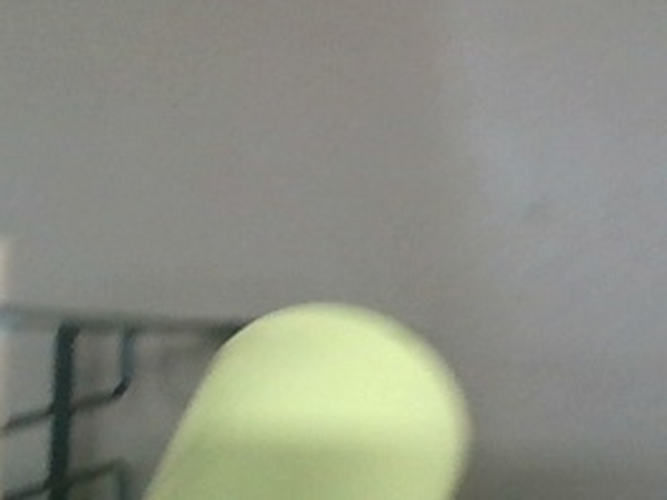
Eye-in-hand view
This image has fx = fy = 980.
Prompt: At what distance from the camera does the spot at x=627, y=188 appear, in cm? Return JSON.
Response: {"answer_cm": 33.5}

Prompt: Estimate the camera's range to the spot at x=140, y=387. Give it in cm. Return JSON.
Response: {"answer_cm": 36.9}

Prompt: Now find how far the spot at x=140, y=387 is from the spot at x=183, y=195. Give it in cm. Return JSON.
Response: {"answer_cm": 7.2}

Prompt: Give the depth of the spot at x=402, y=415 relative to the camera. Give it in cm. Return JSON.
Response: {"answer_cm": 22.7}

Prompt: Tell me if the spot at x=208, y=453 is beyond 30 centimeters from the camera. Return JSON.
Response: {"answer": false}

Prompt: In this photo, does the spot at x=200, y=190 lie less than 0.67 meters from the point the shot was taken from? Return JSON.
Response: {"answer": true}

